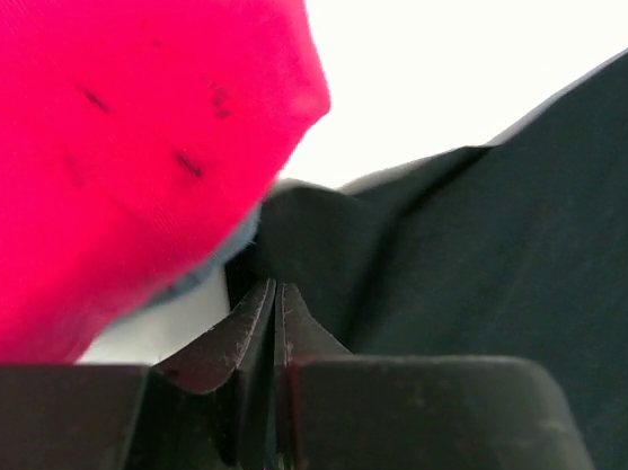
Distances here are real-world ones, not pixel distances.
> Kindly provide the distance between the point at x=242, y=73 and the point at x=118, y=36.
0.9 inches
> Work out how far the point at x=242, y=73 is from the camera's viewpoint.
3.3 inches
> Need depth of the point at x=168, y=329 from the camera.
6.5 inches
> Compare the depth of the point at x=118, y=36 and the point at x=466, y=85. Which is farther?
the point at x=466, y=85
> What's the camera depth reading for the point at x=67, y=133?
2.7 inches
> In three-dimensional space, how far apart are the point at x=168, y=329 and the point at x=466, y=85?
6.4 inches
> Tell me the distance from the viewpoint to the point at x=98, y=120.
2.8 inches
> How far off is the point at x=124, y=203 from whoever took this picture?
3.0 inches
